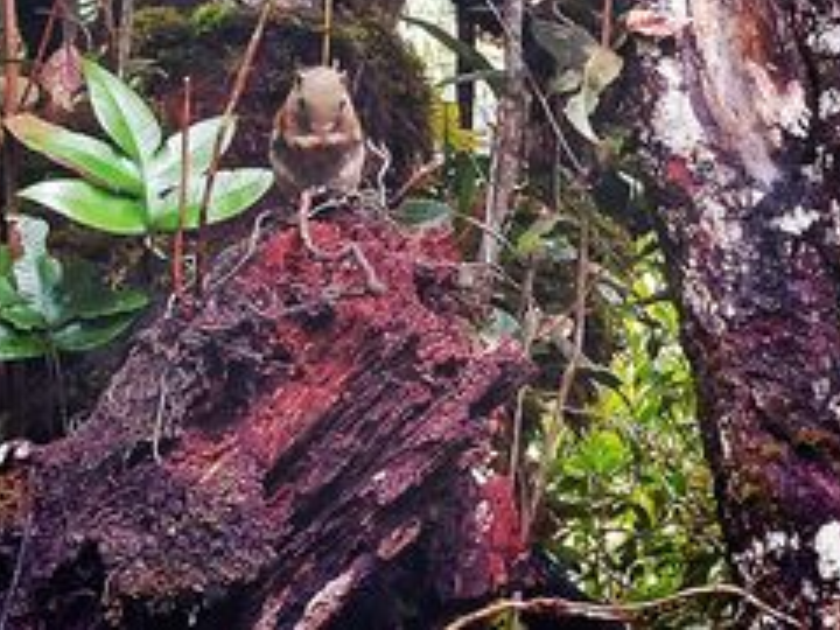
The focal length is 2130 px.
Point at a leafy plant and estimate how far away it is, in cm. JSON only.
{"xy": [138, 166], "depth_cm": 148.6}
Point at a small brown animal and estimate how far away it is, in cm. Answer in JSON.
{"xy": [316, 134], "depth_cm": 156.1}
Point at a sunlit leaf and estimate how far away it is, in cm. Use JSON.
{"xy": [78, 152], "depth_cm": 148.1}
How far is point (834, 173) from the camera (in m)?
1.364
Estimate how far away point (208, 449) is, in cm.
136.7
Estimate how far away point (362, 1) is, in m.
1.841
